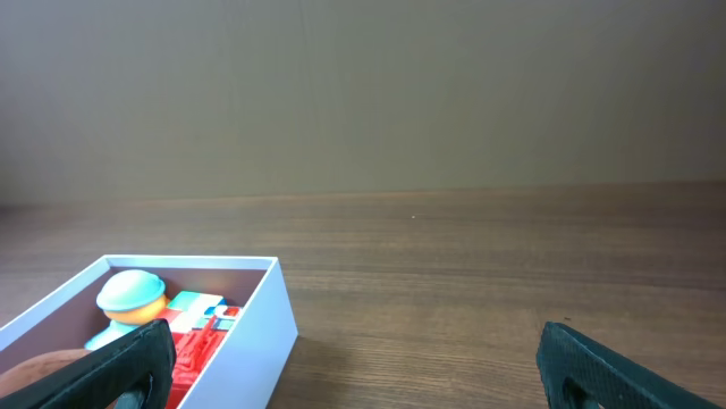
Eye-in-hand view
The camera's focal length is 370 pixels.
Compute the lateral displacement of the multicoloured two-by-two puzzle cube at (205, 328) from the center of the fingertips. Answer in inches.
5 inches left.
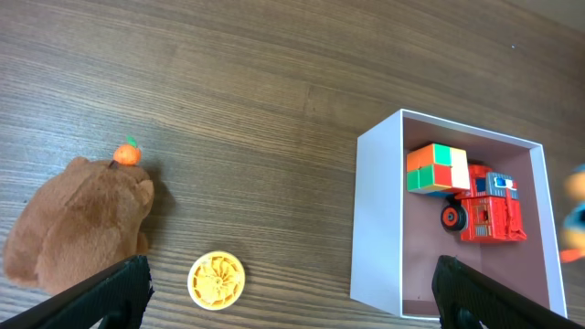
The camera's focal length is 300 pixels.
Compute the lateral displacement of the brown plush bear at (74, 236) from the center of the fingertips. Answer in inches.
6 inches left.
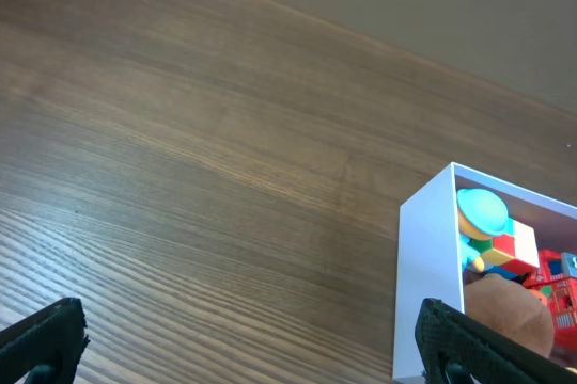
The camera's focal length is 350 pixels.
Compute the lateral displacement of the multicoloured two-by-two puzzle cube at (510, 250) from the center of the fingertips. Answer in inches.
10 inches right.
